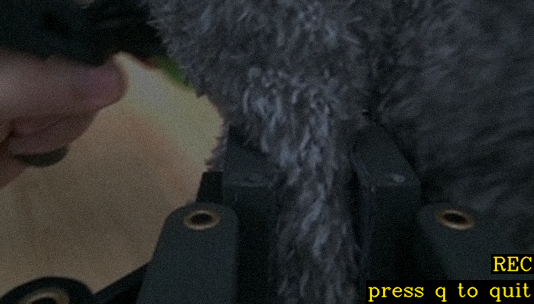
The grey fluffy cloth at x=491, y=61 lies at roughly 0.083 m from the camera.
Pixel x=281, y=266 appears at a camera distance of 0.081 m.
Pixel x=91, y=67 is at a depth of 0.148 m.
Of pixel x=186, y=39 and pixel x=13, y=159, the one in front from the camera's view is pixel x=186, y=39.
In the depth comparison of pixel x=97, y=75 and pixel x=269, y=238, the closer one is pixel x=269, y=238.
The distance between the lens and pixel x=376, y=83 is 0.090 m.
